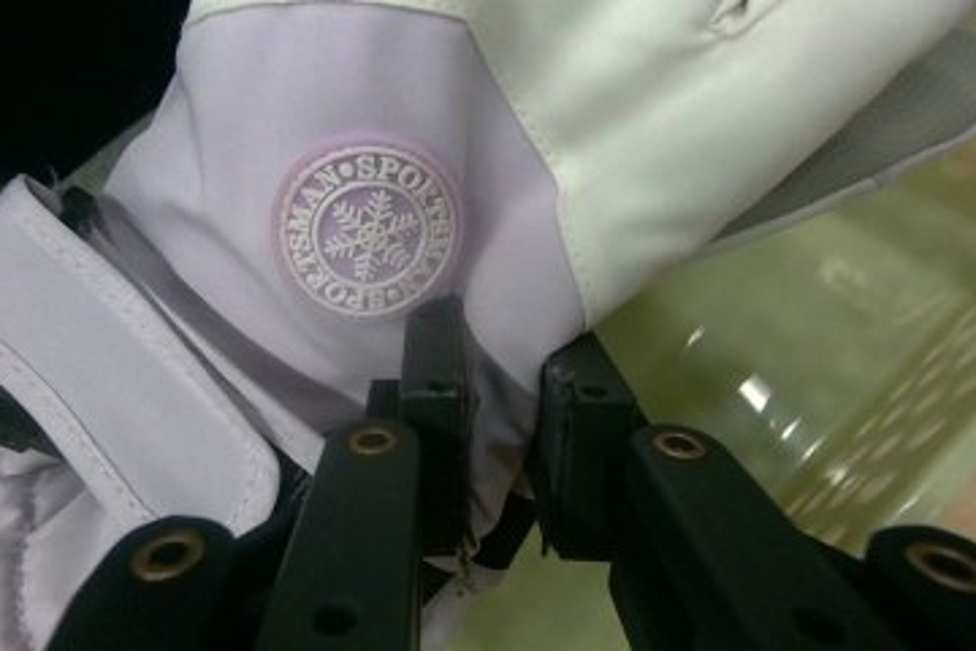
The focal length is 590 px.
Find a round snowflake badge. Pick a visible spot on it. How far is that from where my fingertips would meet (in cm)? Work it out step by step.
Where the fingertips would meet: pixel (479, 359), depth ≈ 11.2 cm
Round snowflake badge: pixel (367, 210), depth ≈ 9.1 cm
Forward = object depth - fingertip depth = 9.1 - 11.2 = -2.1 cm
Right of the fingertips ≈ -1.9 cm
Down from the fingertips ≈ -2.4 cm
Straight-line distance = sqrt(forward^2 + right^2 + down^2) = sqrt((-2.1)^2 + (-1.9)^2 + (-2.4)^2) = 3.7 cm
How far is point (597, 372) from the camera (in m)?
0.084
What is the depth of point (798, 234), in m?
0.210
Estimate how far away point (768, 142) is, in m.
0.080
